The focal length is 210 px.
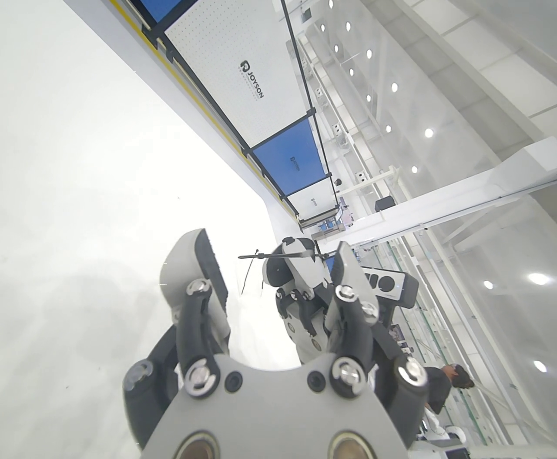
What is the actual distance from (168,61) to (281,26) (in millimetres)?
965

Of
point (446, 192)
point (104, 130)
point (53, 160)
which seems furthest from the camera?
point (446, 192)

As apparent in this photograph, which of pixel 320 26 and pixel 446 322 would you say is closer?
pixel 446 322

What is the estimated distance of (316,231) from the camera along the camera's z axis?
4231mm

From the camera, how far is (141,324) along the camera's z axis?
202 millimetres

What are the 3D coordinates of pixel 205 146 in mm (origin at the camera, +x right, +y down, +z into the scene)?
(-160, -225, 466)

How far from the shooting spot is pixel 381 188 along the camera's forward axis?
443.4 cm

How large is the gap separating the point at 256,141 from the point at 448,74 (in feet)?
9.981

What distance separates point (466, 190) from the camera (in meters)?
2.489

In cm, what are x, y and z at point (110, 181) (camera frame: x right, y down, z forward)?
(-18.8, -7.0, 22.6)

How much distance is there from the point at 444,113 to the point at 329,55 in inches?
143.86

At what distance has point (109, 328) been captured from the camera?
6.90 inches

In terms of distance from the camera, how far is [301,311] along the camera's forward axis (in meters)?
0.179

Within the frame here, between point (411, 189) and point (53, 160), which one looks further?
point (411, 189)

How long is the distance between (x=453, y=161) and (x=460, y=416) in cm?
500.3

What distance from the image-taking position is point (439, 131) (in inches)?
124.02

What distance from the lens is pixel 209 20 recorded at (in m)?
1.458
